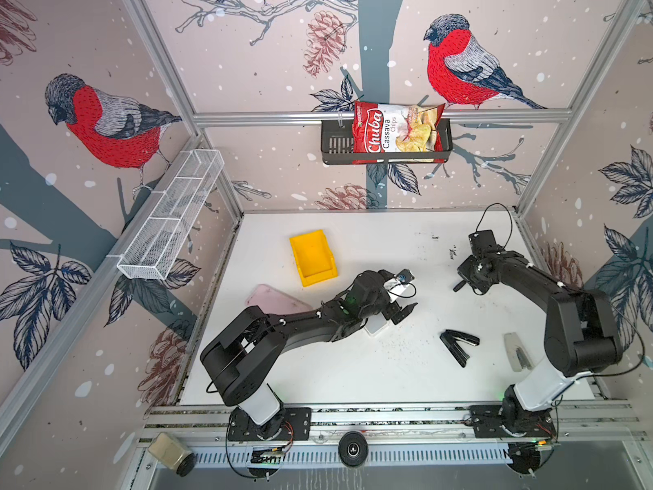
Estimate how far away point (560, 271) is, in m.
1.032
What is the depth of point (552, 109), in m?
0.946
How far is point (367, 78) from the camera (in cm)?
89.5
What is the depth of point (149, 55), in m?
0.783
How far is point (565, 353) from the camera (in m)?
0.475
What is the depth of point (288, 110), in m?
0.909
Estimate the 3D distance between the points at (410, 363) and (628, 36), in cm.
103.3
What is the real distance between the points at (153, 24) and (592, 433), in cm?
150.1
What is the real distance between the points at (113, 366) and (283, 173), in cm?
75.2
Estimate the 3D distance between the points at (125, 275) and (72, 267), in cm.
8.7
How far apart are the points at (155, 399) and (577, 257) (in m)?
1.317
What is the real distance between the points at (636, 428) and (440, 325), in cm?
52.0
